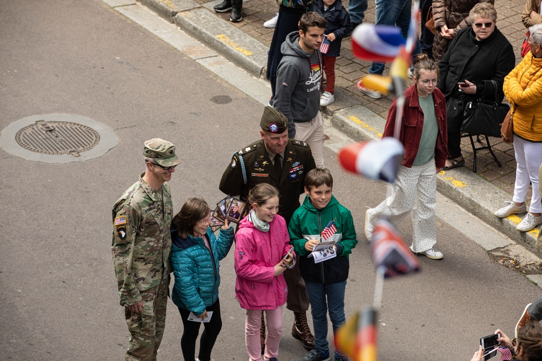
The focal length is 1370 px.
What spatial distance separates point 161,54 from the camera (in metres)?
21.0

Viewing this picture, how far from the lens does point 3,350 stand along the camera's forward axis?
1048cm

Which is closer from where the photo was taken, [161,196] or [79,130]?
[161,196]

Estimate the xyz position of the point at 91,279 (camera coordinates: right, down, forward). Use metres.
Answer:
(-1.59, 0.88, 12.17)

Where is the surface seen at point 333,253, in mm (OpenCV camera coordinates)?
(448, 528, 9914)

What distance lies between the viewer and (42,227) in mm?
13469

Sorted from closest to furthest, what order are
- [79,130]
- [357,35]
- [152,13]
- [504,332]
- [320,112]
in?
[357,35], [504,332], [320,112], [79,130], [152,13]

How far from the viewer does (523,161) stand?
1384 centimetres

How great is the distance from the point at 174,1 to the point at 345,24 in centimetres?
695

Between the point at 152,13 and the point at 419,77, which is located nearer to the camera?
the point at 419,77

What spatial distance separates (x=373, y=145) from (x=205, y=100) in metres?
14.6

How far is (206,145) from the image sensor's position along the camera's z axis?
16.6 m

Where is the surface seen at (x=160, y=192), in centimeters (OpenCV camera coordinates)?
(-73, 8, 908)

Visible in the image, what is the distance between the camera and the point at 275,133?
10.2 m

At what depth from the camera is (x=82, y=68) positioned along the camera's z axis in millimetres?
19937

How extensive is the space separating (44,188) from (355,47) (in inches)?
413

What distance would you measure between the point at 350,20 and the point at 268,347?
9.30m

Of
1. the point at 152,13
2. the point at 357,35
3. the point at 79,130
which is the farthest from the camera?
the point at 152,13

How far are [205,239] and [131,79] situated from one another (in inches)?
404

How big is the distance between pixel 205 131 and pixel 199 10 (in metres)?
6.70

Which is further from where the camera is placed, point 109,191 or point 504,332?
point 109,191

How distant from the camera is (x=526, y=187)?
13961 mm

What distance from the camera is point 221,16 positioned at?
76.5 feet
